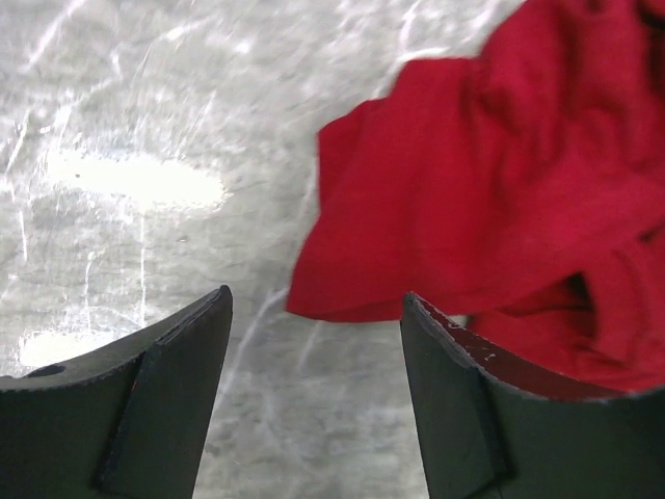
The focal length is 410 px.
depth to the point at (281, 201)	20.1 centimetres
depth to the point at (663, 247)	20.4 centimetres
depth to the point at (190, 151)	18.9 centimetres
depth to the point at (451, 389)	8.8 centimetres
